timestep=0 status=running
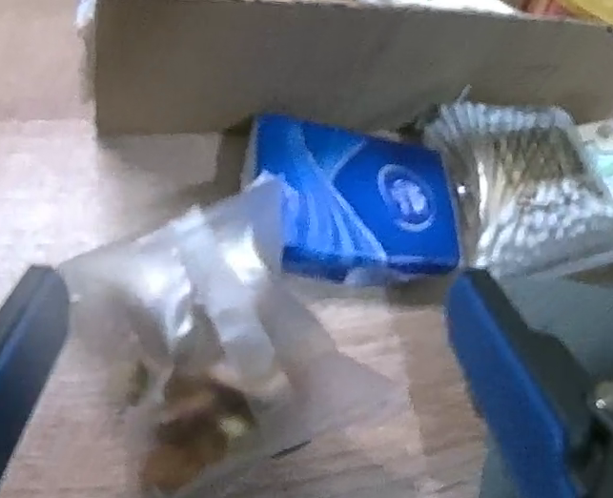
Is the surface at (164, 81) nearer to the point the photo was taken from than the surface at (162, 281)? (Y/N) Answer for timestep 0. N
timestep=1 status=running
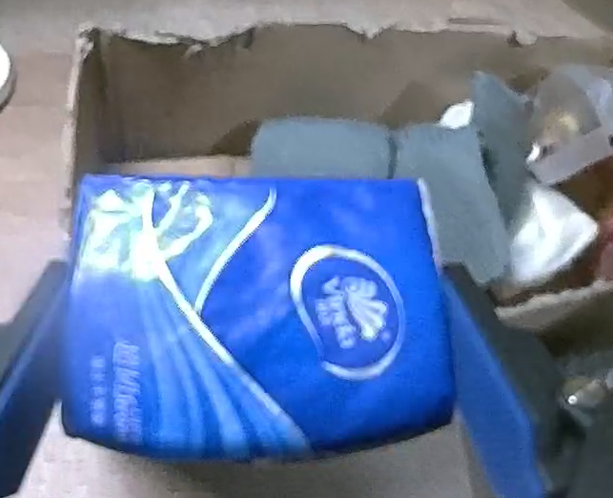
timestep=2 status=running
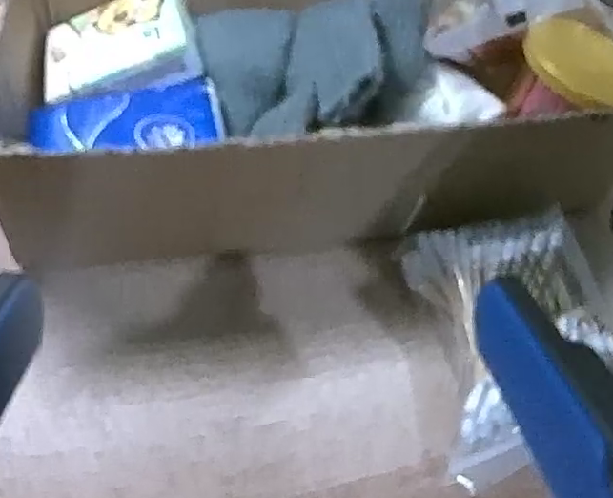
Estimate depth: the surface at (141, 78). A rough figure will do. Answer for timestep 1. 202mm
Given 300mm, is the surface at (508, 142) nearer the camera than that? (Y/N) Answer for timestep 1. Y
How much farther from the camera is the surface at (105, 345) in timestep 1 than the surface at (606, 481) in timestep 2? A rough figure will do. 27mm
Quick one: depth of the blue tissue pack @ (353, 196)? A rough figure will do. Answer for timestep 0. 190mm
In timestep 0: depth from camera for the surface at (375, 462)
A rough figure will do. 163mm
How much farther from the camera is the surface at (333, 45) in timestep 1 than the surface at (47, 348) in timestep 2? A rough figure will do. 32mm
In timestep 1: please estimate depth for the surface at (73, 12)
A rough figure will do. 289mm
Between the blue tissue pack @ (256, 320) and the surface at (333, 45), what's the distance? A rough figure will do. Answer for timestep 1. 143mm
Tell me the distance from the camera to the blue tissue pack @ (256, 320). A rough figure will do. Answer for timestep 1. 102mm
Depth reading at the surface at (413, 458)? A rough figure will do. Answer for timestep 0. 166mm
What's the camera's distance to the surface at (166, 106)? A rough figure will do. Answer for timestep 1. 215mm
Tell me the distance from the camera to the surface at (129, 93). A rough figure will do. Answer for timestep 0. 185mm
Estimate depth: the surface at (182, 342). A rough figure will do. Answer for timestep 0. 132mm
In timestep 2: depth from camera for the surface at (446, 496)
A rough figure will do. 177mm
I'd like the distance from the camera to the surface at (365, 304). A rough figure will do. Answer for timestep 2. 211mm
